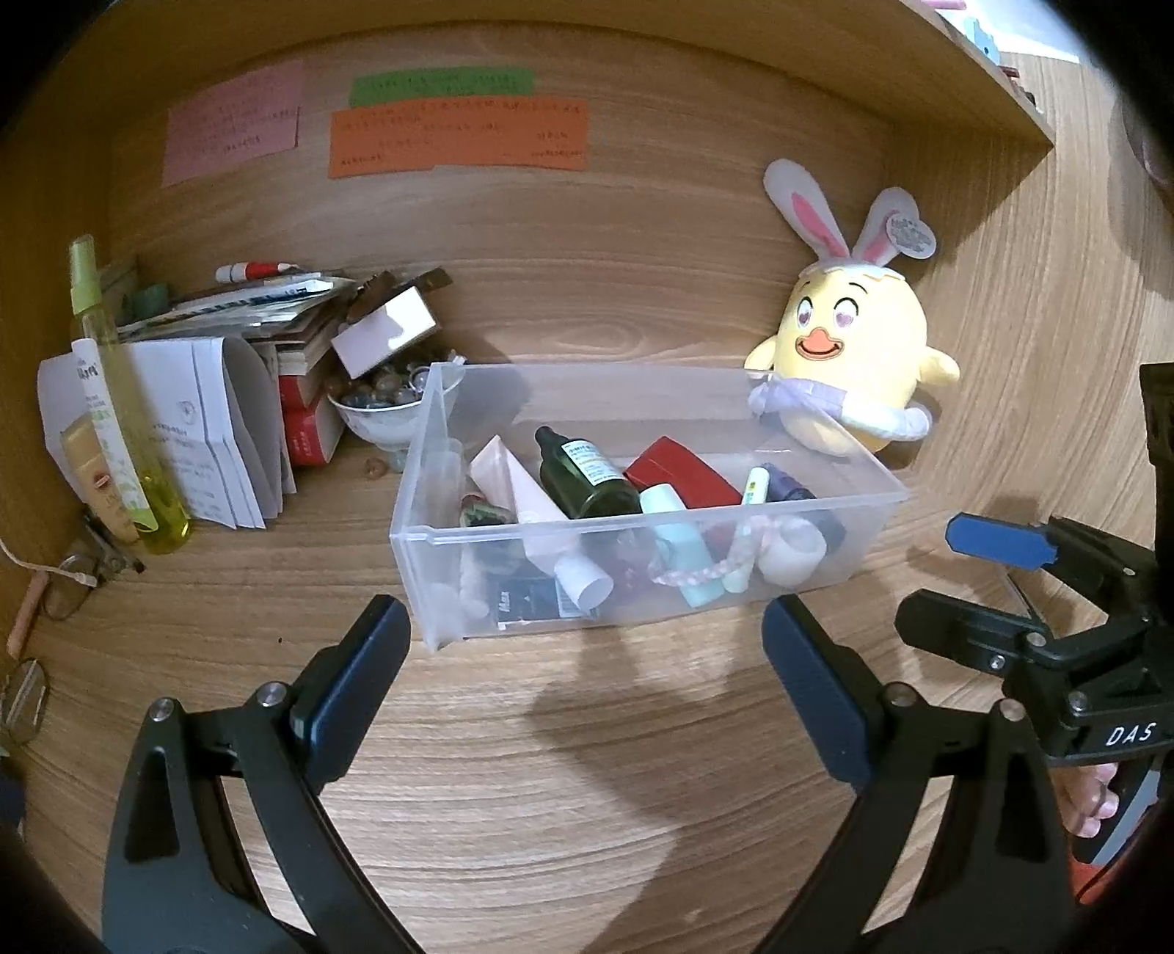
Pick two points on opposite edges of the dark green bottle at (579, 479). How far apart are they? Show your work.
Real size ≈ 3.8 cm
Edge pixels: (555, 503), (604, 456)
Size in pixels = √((604 − 555)² + (503 − 456)²) = 68 px
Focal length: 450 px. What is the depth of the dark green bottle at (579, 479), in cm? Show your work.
Depth = focal length × real size / size in pixels = 450 × 3.8 / 68 = 25.1 cm
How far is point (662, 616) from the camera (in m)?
0.222
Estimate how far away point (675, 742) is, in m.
0.168
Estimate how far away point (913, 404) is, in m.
0.319
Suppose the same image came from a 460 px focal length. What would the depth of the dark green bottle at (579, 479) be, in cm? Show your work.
Depth = focal length × real size / size in pixels = 460 × 3.8 / 68 = 25.7 cm
